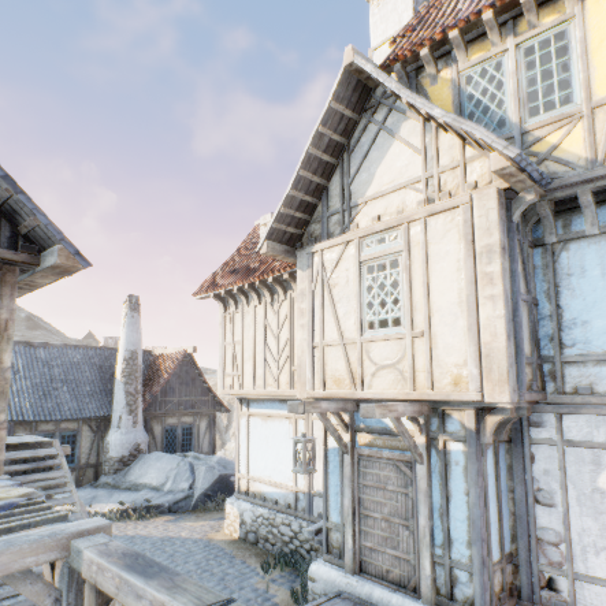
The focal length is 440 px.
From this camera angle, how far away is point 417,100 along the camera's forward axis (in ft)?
22.8

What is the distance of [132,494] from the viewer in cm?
1479

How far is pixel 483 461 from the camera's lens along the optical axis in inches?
247

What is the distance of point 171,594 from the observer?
2.38m

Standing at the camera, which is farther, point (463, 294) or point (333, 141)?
point (333, 141)

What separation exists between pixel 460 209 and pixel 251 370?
6.98m

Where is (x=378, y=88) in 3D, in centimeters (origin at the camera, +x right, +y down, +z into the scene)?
(138, -397, 857)

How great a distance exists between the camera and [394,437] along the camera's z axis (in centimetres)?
711

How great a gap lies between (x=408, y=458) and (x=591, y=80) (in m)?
5.97

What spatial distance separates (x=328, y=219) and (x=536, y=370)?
4.66 m

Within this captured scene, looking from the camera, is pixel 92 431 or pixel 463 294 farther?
pixel 92 431

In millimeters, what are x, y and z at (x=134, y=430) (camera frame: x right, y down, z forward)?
(-6876, 5213, 17165)

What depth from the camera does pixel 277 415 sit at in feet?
37.9

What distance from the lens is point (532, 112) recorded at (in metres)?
6.87

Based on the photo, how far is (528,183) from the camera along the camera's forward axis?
6.26 meters

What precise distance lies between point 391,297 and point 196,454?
12699mm

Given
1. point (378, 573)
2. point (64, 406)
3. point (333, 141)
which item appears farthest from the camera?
point (64, 406)

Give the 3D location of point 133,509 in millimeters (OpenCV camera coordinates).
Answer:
(-5604, 6832, 13698)

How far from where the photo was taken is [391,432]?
7236mm

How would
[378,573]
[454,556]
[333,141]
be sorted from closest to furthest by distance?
[454,556], [378,573], [333,141]

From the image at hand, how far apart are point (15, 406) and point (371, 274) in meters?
14.4

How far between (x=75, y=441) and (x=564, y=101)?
716 inches
